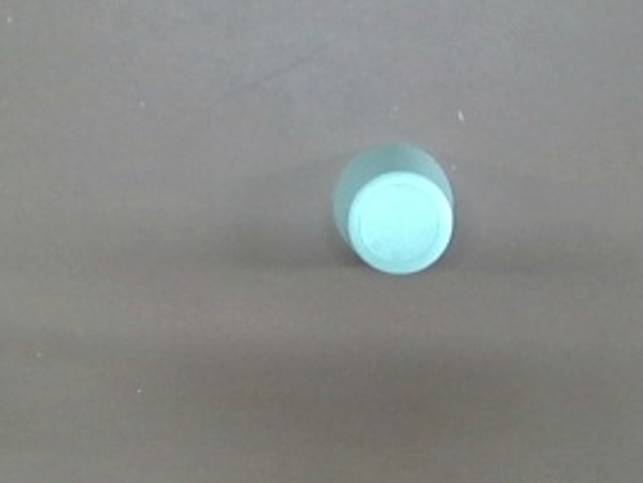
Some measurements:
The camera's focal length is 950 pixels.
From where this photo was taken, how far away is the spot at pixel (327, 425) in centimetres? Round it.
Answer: It's about 62cm away.
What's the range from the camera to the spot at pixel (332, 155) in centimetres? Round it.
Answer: 59cm or so.
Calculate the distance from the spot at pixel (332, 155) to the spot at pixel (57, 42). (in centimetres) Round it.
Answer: Roughly 19cm.
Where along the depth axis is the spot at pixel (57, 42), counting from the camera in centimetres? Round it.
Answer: Roughly 58cm.
